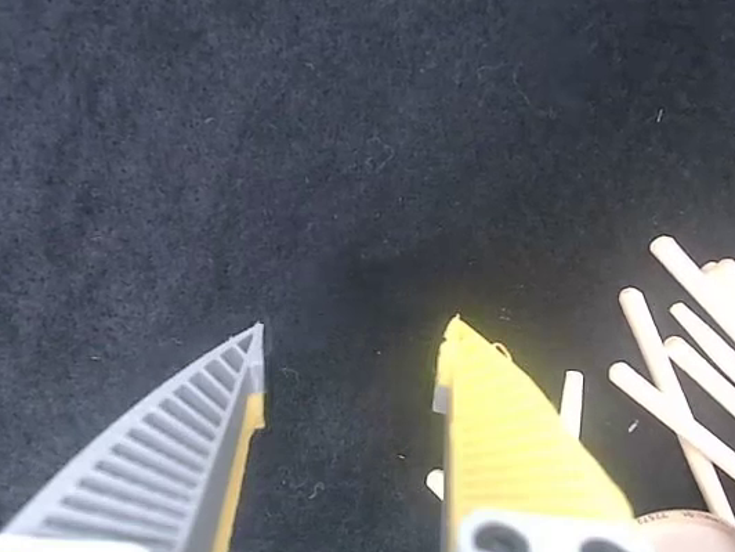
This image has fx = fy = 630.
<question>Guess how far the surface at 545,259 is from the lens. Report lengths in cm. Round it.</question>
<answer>About 16 centimeters from the camera.</answer>
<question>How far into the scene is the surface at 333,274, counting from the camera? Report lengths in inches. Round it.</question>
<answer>I'd estimate 6 inches.</answer>
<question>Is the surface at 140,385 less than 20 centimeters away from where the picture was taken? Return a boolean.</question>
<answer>True</answer>
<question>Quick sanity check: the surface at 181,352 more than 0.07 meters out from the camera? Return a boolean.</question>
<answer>True</answer>
